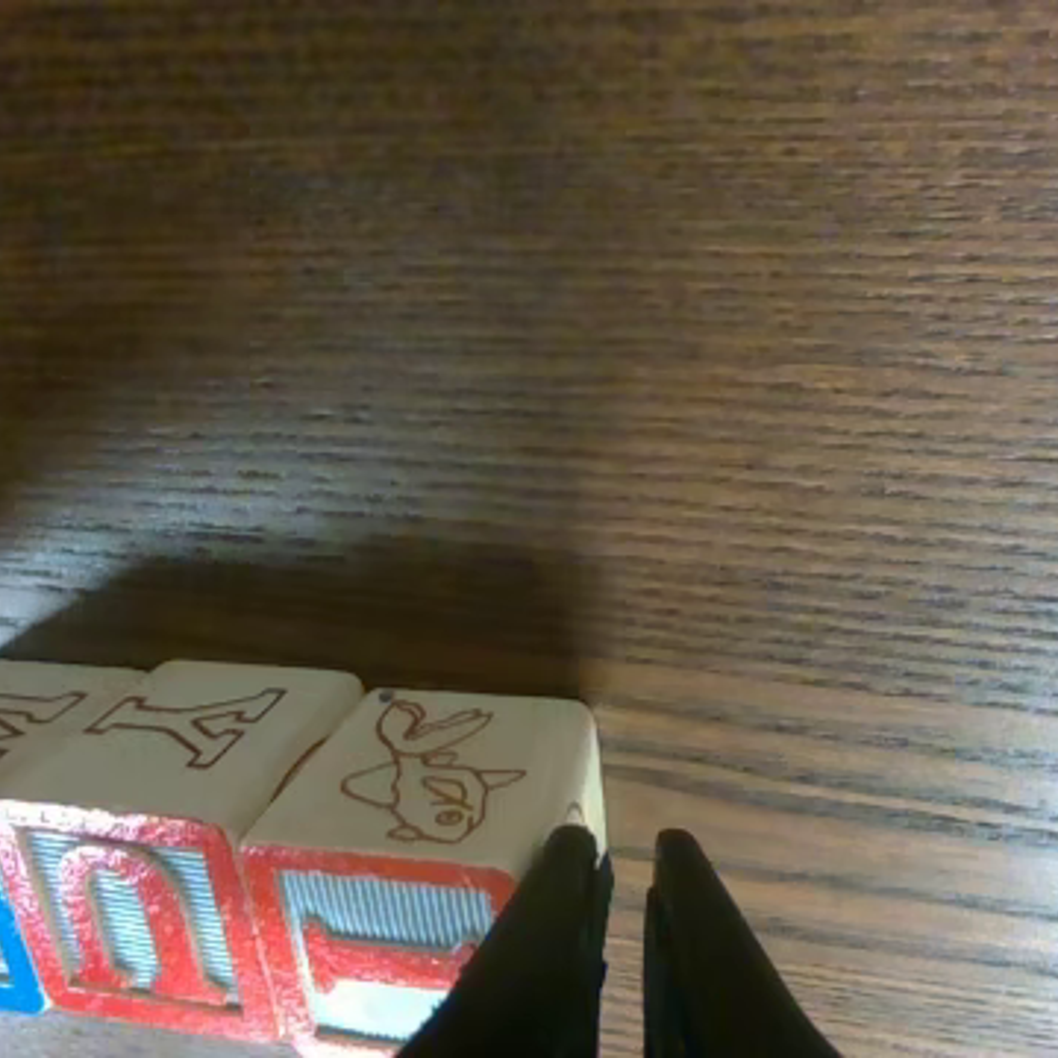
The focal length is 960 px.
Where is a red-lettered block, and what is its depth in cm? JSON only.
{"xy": [395, 841], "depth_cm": 9.2}
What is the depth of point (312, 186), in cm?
10.0
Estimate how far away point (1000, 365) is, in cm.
9.3
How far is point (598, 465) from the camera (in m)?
0.104
